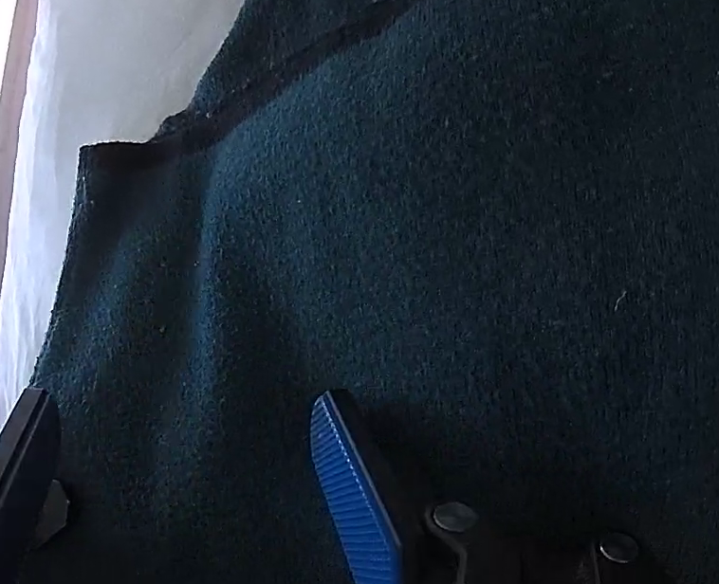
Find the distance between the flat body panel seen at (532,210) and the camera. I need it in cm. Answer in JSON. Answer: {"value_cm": 11.0}
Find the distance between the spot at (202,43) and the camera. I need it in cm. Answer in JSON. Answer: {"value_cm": 23.9}
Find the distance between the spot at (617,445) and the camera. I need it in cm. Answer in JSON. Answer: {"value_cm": 9.3}
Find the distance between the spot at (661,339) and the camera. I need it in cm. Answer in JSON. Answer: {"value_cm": 9.0}
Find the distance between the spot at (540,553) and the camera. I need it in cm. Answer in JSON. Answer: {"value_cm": 8.2}
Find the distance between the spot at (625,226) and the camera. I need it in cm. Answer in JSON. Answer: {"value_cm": 9.7}
